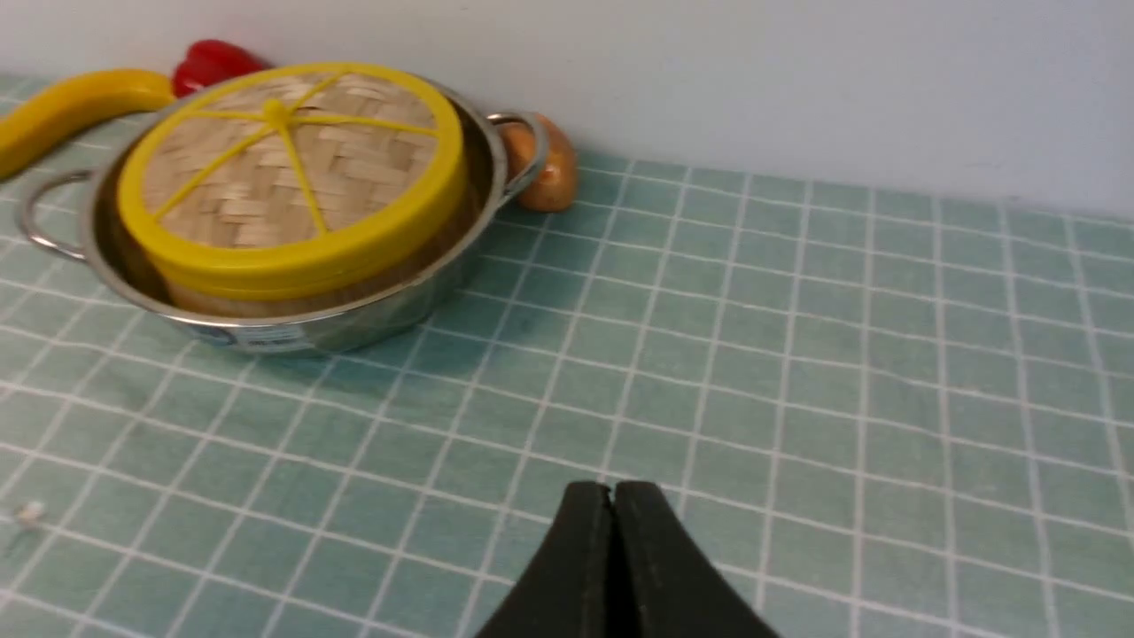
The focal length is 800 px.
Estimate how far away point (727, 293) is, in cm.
56.9
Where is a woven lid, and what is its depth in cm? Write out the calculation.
Pixel: (297, 167)
Opposite edges: (122, 173), (462, 163)
Apparent span = √((462 − 122)² + (173 − 163)²) = 340 px
True span ≈ 22.6 cm
Depth = focal length × true span / apparent span = 800 × 22.6 / 340 = 53.2 cm
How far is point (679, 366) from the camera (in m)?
0.53
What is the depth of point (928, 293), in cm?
56.2
